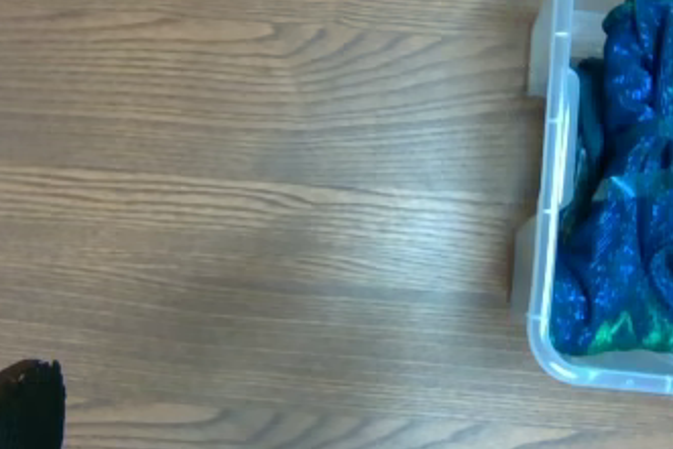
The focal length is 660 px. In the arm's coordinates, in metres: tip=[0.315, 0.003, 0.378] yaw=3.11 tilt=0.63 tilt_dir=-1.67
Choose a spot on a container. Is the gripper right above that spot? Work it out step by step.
Container: at (549, 208)
Where the gripper would land: (353, 303)
Error right in the picture ≈ 0.104 m
Error up in the picture ≈ 0.055 m
Picture right, in the arm's axes = (cos(yaw), sin(yaw)) = (cos(3.11), sin(3.11)) = (-1.000, 0.032)
Picture up, in the arm's axes = (-sin(yaw), cos(yaw)) = (-0.032, -1.000)
Move = error right × picture right + error up × picture up = 0.104 × (-1.000, 0.032) + 0.055 × (-0.032, -1.000) = (-0.106, -0.052) m
Goal = tip + move = (0.315, 0.003) + (-0.106, -0.052) = (0.209, -0.049) m
Length of the move = √((-0.106)² + (-0.052)²) = 0.118 m
Lined up (within 0.02 m)? 0.118 ≥ 0.02, so no
